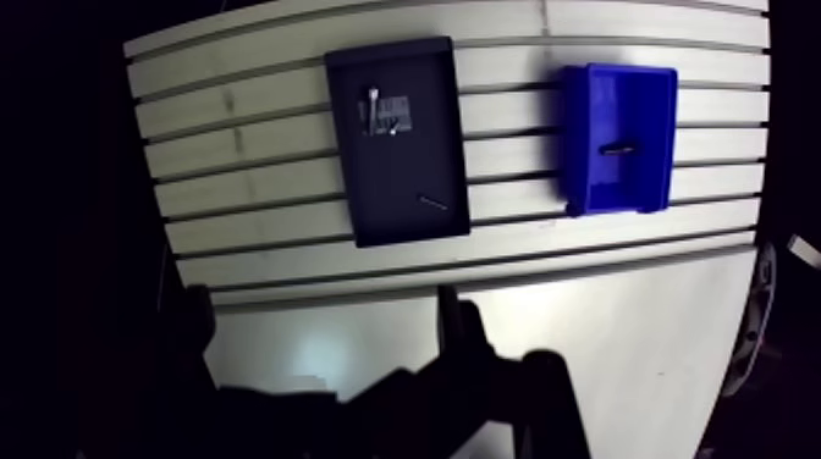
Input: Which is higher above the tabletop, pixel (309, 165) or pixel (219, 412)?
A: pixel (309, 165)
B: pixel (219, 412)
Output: B: pixel (219, 412)
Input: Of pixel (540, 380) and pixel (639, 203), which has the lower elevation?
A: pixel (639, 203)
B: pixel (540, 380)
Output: A: pixel (639, 203)
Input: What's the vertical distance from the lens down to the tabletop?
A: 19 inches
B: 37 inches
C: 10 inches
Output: A: 19 inches
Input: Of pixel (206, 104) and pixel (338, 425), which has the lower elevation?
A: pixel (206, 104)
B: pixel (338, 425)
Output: A: pixel (206, 104)
